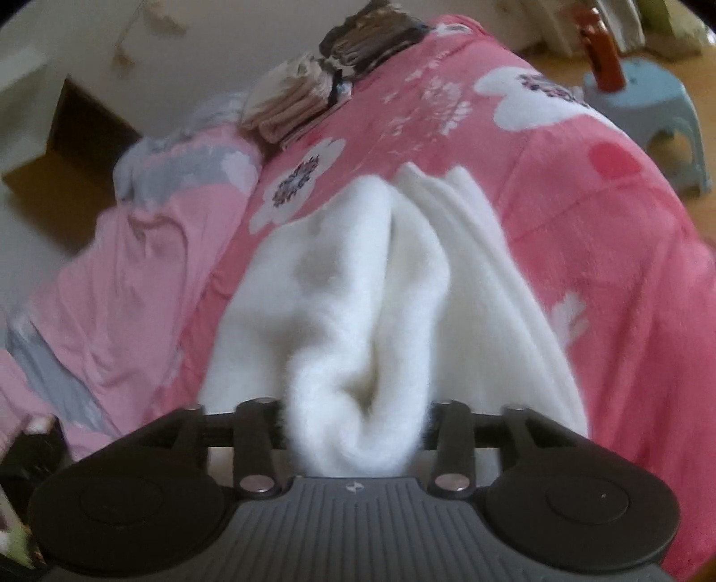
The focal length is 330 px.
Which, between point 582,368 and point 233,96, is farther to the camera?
point 233,96

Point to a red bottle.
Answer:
(600, 49)

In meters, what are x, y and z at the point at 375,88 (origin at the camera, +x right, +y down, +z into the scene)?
(0.045, -0.484, 0.632)

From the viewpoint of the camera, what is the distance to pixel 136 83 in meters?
1.416

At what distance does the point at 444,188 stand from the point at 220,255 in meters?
0.555

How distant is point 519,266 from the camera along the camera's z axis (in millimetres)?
183

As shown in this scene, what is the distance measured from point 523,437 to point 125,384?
26.03 inches

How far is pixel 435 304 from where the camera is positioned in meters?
0.151

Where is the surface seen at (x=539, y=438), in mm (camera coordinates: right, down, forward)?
(49, 36, 75)

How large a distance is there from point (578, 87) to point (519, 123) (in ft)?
3.366

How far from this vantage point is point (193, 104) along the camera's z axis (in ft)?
5.244

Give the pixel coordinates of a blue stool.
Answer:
(648, 103)

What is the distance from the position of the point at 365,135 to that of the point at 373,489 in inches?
20.72

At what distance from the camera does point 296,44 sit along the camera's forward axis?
4.330 ft

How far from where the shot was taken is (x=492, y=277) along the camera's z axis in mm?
154

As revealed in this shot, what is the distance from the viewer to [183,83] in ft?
4.820

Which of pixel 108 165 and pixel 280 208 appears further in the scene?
pixel 108 165

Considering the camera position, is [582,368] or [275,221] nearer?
[582,368]

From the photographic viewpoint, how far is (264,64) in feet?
4.634
